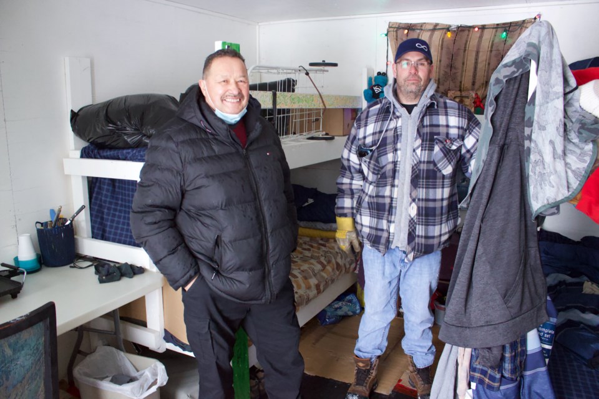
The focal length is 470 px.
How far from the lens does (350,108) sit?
3.17 meters

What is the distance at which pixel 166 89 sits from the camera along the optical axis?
2762 millimetres

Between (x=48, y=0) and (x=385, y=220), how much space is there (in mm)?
1739

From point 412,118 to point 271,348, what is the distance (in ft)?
3.39

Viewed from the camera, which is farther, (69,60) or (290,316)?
(69,60)

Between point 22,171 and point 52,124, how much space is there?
0.83 feet

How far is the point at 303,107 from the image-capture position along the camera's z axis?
2508 millimetres

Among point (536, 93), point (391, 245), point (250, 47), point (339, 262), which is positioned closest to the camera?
point (536, 93)

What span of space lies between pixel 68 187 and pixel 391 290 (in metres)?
1.55

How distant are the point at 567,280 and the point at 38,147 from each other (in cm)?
285

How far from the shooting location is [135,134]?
201 centimetres

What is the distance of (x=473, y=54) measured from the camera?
2.99 m

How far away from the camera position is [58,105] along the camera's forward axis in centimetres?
216

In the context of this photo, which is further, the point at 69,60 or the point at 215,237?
the point at 69,60

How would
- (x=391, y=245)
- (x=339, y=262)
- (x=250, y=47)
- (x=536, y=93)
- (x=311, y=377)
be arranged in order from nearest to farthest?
(x=536, y=93) < (x=391, y=245) < (x=311, y=377) < (x=339, y=262) < (x=250, y=47)

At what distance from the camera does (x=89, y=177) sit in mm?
2268

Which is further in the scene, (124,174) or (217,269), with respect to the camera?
(124,174)

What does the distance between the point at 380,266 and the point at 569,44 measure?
199 cm

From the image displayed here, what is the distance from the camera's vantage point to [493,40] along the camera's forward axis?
9.60ft

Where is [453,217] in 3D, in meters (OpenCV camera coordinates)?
(0.63, 0.08, 1.95)

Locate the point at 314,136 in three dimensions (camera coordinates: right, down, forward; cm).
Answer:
(9, -38, 282)

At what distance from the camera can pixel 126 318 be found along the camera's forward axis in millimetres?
2148

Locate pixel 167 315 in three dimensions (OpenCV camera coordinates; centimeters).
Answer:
(-55, 48, 197)
